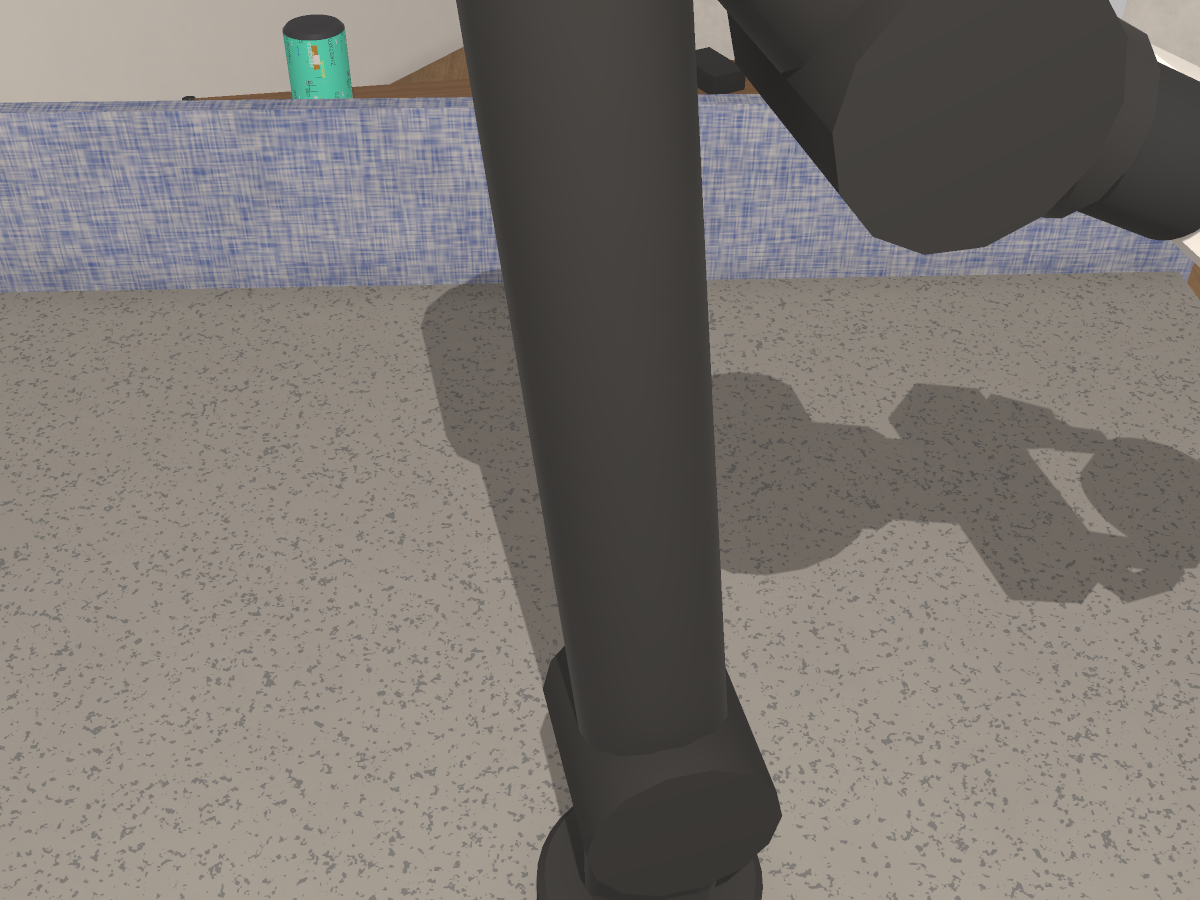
1. Tell me the distance from the viewpoint to the spot at [645, 286]. Use cm.
~39.5 cm
2. hey which is further back, the spot at [467, 426] or the spot at [848, 174]
the spot at [467, 426]
3. What distance is the spot at [585, 623] from the camera at? Use cm.
~50.1 cm
